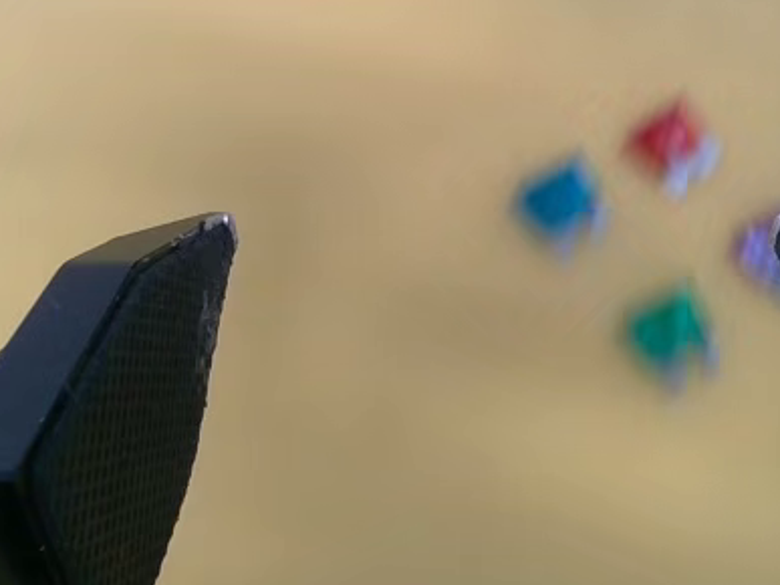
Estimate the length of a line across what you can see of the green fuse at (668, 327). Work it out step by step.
True size: about 1.6 cm
Endpoints: (653, 301), (688, 362)
Size in pixels = sqrt((688 - 653)^2 + (362 - 301)^2) = 70 px
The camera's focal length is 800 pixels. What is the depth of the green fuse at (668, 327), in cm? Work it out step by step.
Distance from the camera = focal length * true size / size in pixels = 800 * 1.6 / 70 = 18.3 cm
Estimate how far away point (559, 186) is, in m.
0.201
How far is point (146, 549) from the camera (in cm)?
7.3
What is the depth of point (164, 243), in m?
0.082
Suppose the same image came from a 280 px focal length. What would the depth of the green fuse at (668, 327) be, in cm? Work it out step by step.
Distance from the camera = focal length * true size / size in pixels = 280 * 1.6 / 70 = 6.4 cm
